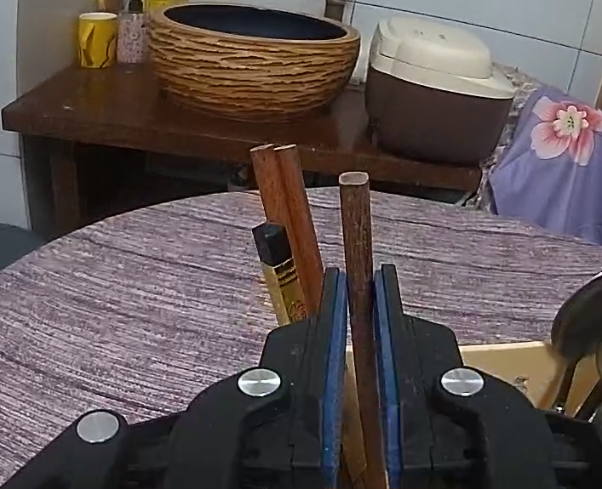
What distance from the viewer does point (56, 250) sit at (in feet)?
1.51

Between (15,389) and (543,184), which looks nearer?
(15,389)

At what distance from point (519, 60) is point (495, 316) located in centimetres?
91.8

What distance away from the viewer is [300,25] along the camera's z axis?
98.5cm

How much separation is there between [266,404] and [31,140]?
93.2cm

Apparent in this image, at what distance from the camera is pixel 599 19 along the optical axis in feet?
3.51

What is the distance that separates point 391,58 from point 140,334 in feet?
1.73

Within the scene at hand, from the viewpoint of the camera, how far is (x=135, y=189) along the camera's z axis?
109.2 cm

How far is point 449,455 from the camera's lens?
0.07 m

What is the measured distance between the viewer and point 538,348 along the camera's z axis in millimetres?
207

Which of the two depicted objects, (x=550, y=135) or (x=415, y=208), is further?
(x=550, y=135)

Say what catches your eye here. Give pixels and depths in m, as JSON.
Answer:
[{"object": "brown chopstick", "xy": [358, 251], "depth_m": 0.135}, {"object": "rice cooker", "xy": [437, 98], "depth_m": 0.697}, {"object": "purple woven cloth", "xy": [122, 310], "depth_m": 0.413}, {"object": "woven basin", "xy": [254, 64], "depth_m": 0.731}]

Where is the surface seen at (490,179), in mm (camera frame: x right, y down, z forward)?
(302, -98, 791)

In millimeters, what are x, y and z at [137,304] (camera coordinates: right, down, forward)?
(-137, 53, 425)

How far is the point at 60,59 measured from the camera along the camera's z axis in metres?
0.91

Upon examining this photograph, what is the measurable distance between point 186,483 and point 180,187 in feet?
3.70

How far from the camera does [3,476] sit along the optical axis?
262 millimetres

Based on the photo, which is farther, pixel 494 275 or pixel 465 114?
pixel 465 114
